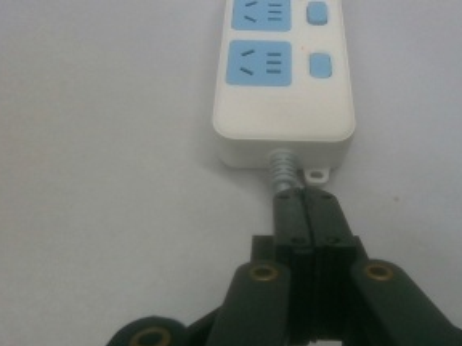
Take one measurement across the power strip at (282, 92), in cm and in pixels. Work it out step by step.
Physical size ≈ 6.9 cm
Endpoints: (215, 92), (350, 92)
Size in pixels = 350 - 215 = 135 px
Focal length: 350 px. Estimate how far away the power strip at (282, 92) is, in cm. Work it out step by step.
Depth = focal length × physical size / size in pixels = 350 × 6.9 / 135 = 17.9 cm
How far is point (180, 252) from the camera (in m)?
0.169
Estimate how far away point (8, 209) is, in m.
0.176
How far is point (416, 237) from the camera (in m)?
0.175
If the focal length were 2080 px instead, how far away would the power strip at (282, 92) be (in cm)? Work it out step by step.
Depth = focal length × physical size / size in pixels = 2080 × 6.9 / 135 = 106.3 cm
